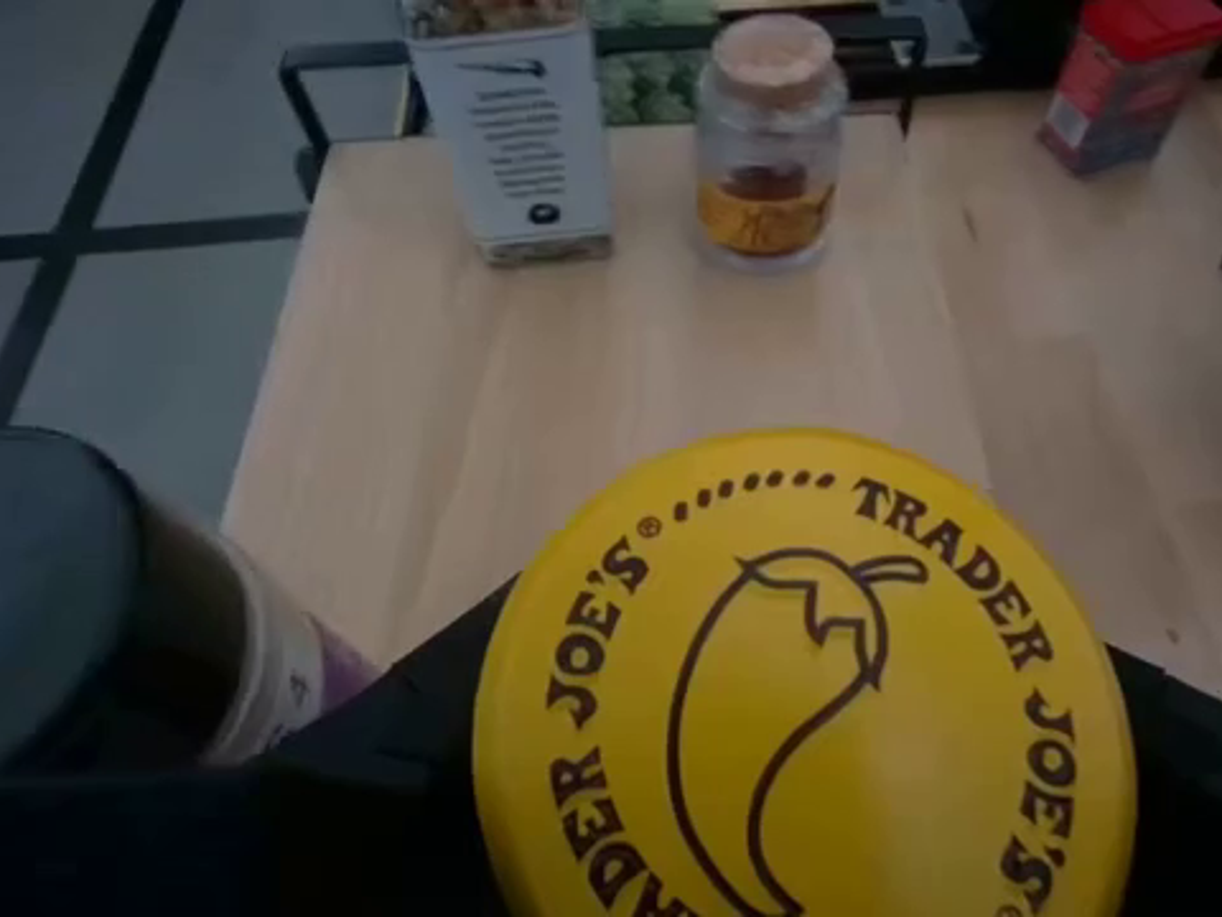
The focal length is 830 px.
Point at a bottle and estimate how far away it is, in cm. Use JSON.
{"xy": [770, 77], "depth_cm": 20.2}
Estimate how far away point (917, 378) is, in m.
0.210
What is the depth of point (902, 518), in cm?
6.3
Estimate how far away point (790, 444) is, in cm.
6.6
